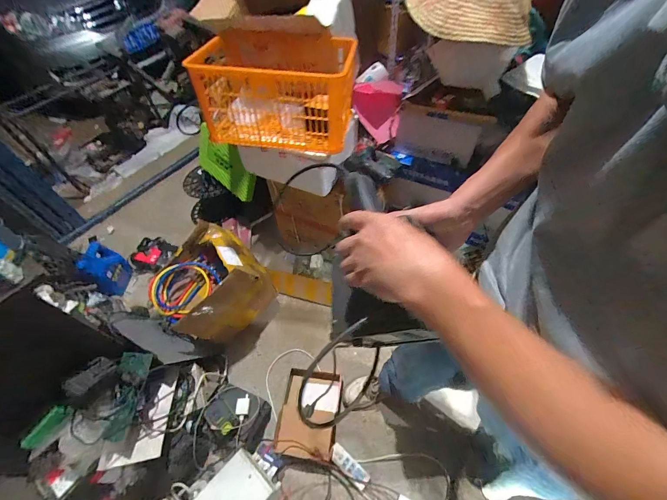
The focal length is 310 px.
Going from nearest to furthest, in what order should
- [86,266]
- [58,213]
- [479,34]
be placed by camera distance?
[479,34], [86,266], [58,213]

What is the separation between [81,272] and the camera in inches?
54.82

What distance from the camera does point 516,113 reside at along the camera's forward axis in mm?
1034

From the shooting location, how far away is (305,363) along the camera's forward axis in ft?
4.258

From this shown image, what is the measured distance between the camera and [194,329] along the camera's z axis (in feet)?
3.780

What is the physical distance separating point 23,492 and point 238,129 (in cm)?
156.2

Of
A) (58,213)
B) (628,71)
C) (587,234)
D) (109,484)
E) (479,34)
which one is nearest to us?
(628,71)

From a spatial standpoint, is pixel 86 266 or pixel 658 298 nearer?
pixel 658 298

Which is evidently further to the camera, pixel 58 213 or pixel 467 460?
pixel 58 213

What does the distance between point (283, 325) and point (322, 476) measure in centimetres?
58.6

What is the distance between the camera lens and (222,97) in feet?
3.242

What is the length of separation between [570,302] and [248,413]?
3.545 feet

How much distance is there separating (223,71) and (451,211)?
75.4cm

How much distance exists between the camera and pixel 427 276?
26.9cm

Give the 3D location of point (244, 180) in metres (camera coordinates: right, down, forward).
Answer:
(-0.455, -0.351, 1.567)

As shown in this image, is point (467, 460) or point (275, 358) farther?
point (275, 358)

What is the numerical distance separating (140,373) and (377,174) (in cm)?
101.8

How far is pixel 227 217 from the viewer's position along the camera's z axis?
1.859 meters

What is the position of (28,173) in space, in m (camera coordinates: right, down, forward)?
(-1.679, -0.421, 1.696)

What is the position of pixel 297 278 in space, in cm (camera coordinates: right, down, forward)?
(-17.7, 13.8, 151.6)

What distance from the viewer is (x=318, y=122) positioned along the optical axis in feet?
2.947

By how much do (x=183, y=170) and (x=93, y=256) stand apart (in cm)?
88.4

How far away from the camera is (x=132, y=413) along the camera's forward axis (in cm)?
93.5
